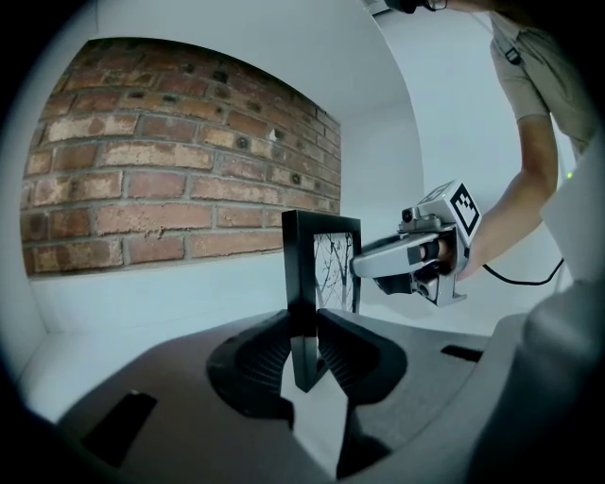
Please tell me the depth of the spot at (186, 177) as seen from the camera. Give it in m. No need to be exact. 0.22 m
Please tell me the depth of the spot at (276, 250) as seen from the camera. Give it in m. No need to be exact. 0.39 m
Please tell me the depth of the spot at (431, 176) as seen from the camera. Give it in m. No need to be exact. 0.26 m
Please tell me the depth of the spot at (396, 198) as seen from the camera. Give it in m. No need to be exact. 0.33 m
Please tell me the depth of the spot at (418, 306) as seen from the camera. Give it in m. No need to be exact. 0.32 m
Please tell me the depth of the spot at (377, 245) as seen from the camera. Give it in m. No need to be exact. 0.20 m
